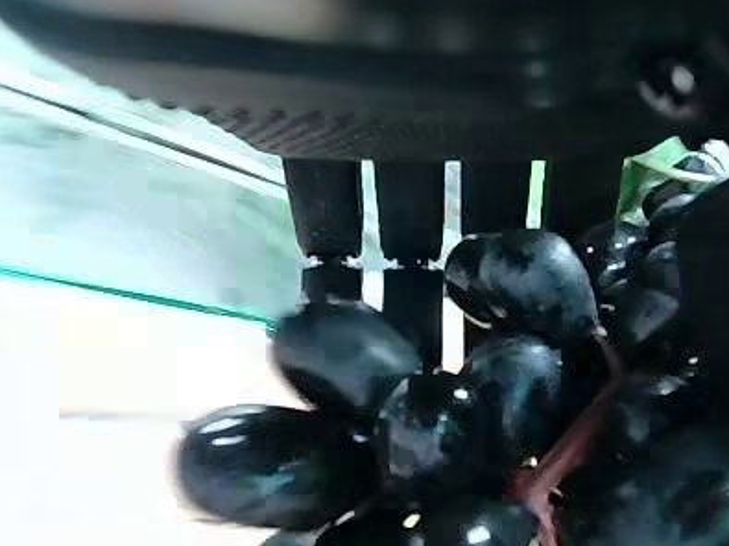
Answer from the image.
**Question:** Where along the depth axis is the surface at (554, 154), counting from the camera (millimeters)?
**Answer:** ~78 mm.

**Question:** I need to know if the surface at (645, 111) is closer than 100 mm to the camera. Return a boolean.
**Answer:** True

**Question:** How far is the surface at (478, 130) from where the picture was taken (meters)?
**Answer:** ~0.071 m.

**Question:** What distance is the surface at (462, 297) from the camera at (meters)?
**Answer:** ~0.106 m.

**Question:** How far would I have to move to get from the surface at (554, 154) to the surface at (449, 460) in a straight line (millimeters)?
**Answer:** ~45 mm.

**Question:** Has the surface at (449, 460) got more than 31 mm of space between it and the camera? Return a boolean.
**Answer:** True

